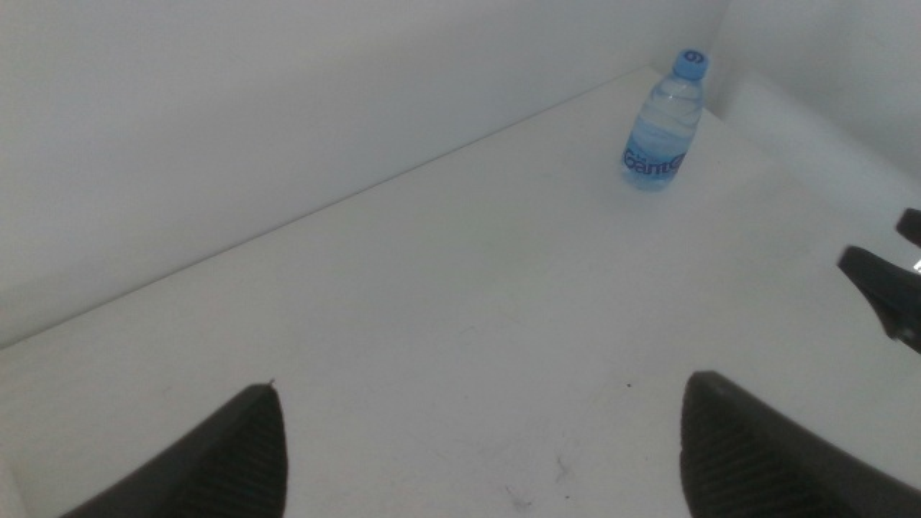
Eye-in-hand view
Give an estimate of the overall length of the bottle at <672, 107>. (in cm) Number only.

15.9

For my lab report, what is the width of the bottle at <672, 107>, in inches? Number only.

2.4

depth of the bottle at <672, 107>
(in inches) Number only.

25.9

